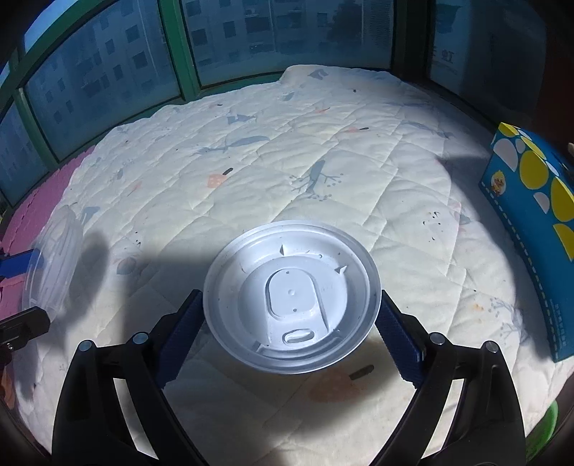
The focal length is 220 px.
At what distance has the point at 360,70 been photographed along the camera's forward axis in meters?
0.438

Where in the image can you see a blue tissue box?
[534,229]

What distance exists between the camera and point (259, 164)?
0.228 meters

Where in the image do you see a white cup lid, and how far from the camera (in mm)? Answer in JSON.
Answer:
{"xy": [291, 297], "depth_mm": 115}

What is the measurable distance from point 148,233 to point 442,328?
0.256 m

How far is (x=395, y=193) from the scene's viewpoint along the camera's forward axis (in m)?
0.184

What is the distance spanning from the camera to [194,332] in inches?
3.72

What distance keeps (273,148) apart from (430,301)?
0.725ft

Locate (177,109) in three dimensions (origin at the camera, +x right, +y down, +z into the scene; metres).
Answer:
(-0.257, -0.281, 0.407)

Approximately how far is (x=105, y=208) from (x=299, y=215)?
26.1 cm

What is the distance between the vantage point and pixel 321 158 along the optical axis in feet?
0.736

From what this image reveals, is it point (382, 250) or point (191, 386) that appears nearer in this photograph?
point (191, 386)

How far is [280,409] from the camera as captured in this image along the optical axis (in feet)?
0.309

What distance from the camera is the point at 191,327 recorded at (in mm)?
91

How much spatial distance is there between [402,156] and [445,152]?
3.00 inches

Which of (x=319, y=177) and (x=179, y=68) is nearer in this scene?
(x=319, y=177)

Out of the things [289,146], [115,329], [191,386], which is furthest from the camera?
[289,146]

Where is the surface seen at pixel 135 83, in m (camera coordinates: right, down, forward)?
(-0.412, -0.399, 0.386)

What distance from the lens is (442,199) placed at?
17.3cm
